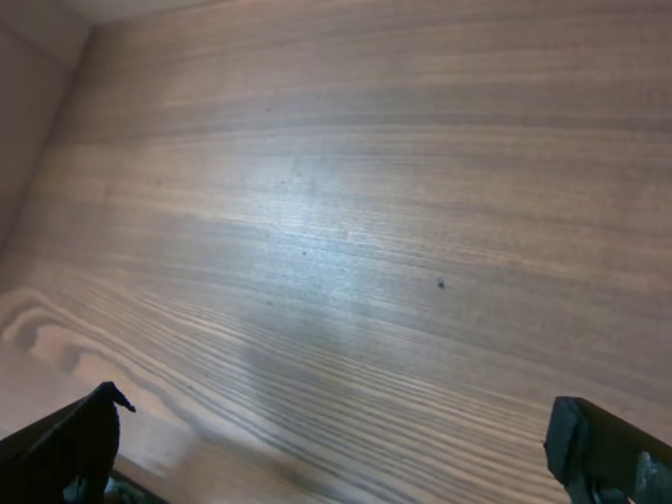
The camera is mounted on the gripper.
Operator: Tell me the distance from the viewpoint to the spot at <60, 199>.
Robot: It's roughly 824 mm from the lens.
Operator: I'd like to know the distance between the spot at <60, 199> and the spot at <147, 328>.
Robot: Estimated: 365 mm.
Operator: Can you measure the spot at <88, 268> to the spot at <459, 345>?
Robot: ~600 mm
